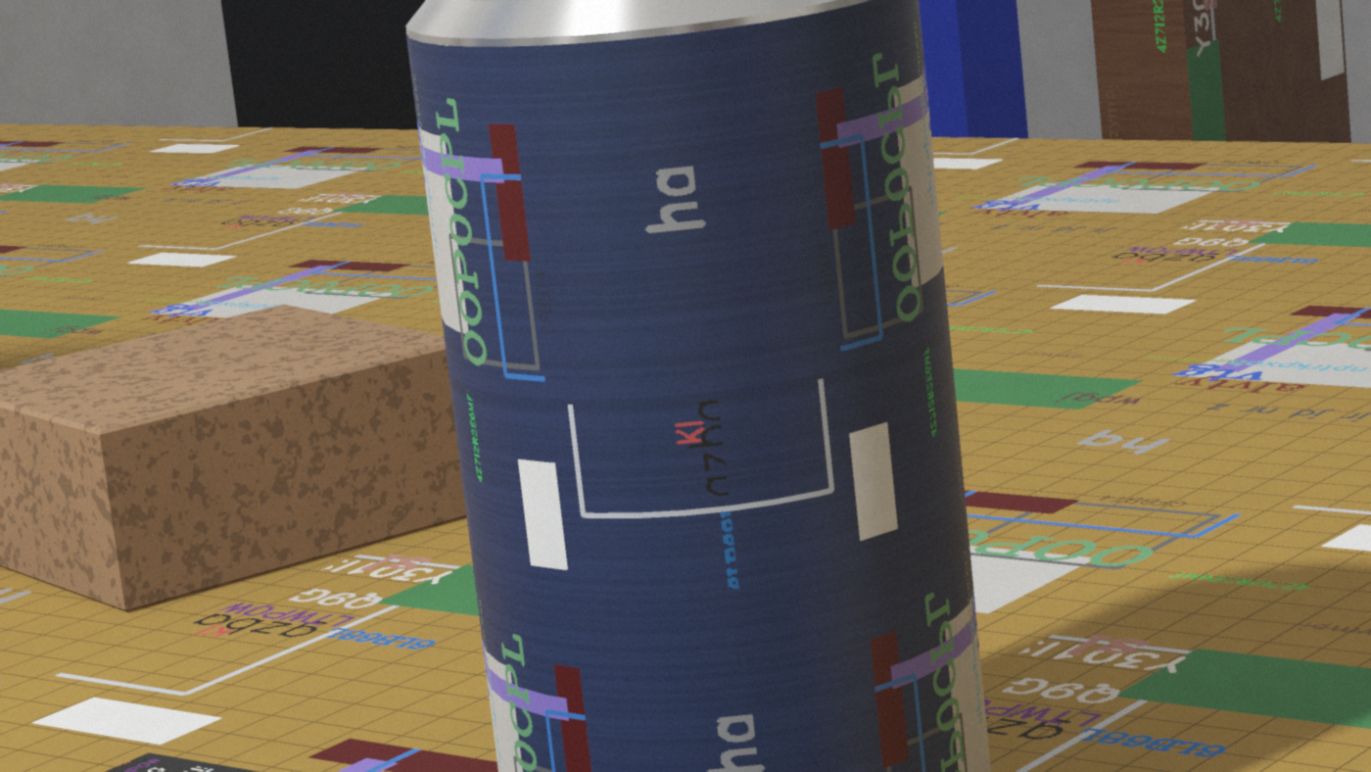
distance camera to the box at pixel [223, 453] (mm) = 660
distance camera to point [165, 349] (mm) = 710
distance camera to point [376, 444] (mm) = 678
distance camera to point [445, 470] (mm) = 688
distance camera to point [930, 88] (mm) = 2699
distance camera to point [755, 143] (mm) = 441
